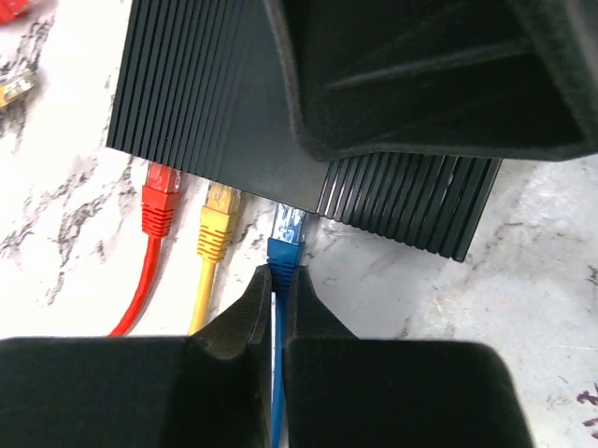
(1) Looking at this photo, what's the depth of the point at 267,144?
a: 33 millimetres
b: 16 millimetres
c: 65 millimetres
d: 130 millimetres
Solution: d: 130 millimetres
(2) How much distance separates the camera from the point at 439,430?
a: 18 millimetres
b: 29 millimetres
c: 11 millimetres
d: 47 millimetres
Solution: b: 29 millimetres
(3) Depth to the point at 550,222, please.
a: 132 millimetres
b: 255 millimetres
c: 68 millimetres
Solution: a: 132 millimetres
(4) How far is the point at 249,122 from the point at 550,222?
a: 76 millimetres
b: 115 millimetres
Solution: b: 115 millimetres
